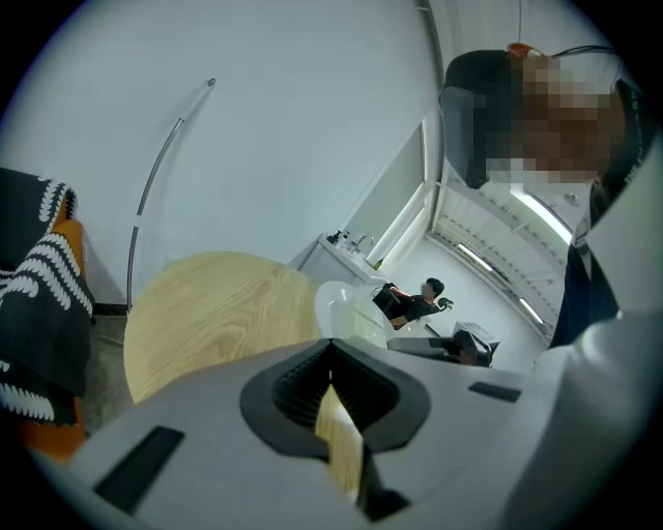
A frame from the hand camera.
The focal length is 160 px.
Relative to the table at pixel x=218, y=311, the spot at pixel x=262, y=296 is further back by 0.10 m.
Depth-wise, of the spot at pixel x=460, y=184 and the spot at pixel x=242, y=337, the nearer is the spot at pixel x=242, y=337.
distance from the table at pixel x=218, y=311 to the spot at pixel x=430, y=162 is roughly 2.40 m
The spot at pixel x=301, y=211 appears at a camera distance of 0.84 m.
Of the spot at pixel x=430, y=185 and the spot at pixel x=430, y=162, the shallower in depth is the spot at pixel x=430, y=162.
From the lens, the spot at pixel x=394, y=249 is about 3.03 m away.
